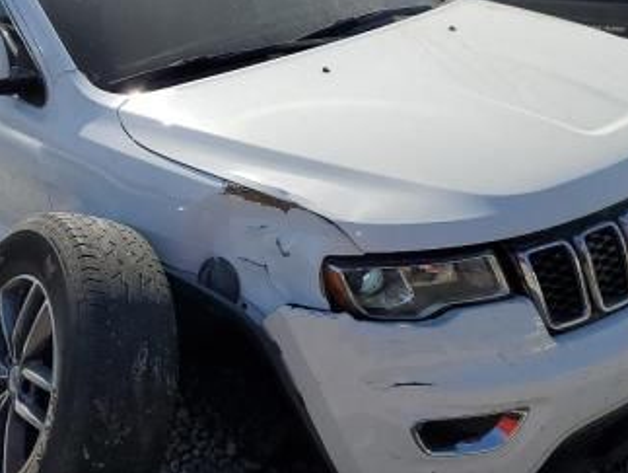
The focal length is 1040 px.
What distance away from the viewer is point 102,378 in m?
2.43

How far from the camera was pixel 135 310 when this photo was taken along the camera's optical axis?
248 cm

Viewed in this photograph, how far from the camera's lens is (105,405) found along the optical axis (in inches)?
95.3

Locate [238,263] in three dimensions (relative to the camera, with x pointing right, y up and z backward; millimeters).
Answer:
(-183, -65, -2495)

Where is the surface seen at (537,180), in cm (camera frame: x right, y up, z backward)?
(51, 13, -242)

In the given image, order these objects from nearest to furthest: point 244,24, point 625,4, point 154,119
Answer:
point 154,119, point 244,24, point 625,4

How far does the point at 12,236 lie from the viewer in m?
2.82

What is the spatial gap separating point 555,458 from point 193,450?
1212mm

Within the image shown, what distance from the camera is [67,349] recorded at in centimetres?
250

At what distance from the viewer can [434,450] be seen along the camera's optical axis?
2353 millimetres

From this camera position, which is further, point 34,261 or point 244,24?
point 244,24

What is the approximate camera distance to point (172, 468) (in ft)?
10.3

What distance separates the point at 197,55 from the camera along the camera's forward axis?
10.4 feet

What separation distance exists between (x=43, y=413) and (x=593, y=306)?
56.4 inches

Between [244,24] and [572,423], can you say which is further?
[244,24]

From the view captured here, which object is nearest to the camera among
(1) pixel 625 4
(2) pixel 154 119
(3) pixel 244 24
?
(2) pixel 154 119

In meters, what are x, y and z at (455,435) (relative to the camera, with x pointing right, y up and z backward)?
(0.31, -0.44, -2.36)

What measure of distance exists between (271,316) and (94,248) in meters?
0.50

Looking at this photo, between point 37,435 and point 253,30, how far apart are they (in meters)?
1.44

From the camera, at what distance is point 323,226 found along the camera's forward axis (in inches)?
92.2

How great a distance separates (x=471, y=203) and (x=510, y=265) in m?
0.17

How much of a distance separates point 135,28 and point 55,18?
25cm

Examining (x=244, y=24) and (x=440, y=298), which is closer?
(x=440, y=298)
